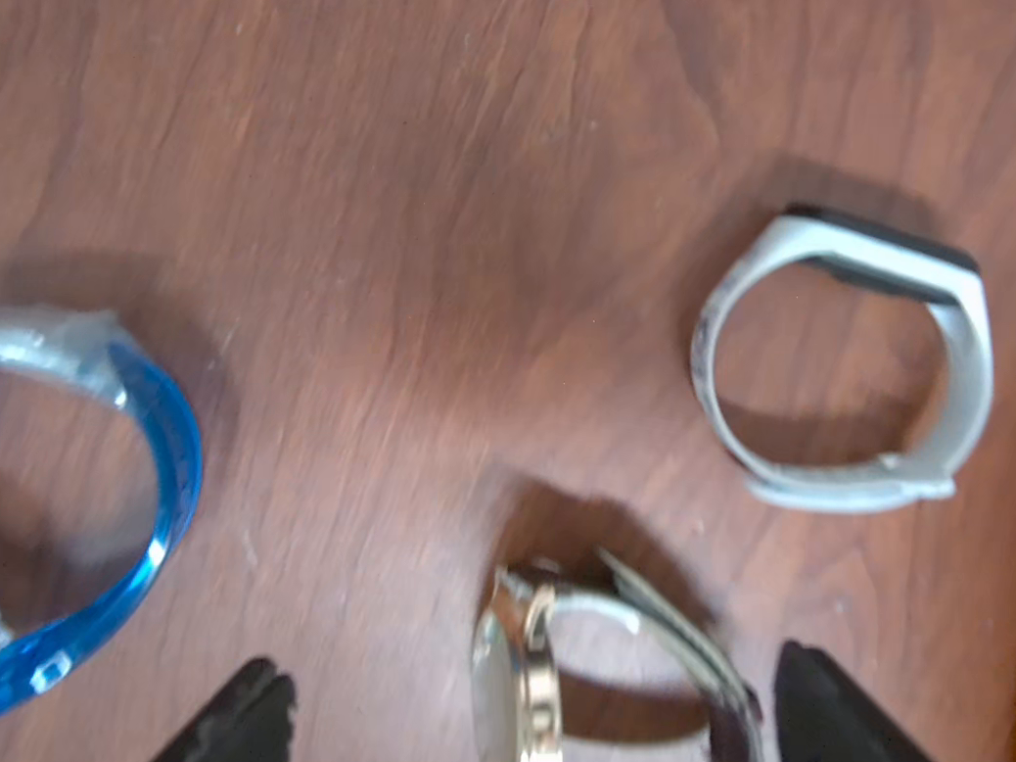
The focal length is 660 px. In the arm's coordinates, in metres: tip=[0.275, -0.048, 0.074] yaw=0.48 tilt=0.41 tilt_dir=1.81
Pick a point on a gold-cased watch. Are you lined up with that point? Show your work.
Gold-cased watch: pixel (523, 701)
Where the gripper would land: (518, 499)
Error right in the picture ~ -0.001 m
Error up in the picture ~ -0.028 m
Picture right, in the arm's axes = (cos(yaw), sin(yaw)) = (cos(0.48), sin(0.48)) = (0.887, 0.462)
Picture up, in the arm's axes = (-sin(yaw), cos(yaw)) = (-0.462, 0.887)
Move = error right * picture right + error up * picture up = -0.001 * (0.887, 0.462) + (-0.028) * (-0.462, 0.887) = (0.012, -0.025) m
New position = tip + move = (0.275, -0.048) + (0.012, -0.025) = (0.287, -0.073) m
Length of the move = sqrt(0.012**2 + (-0.025)**2) = 0.028 m
Lined up (within 0.02 m)? 0.028 >= 0.02, so no
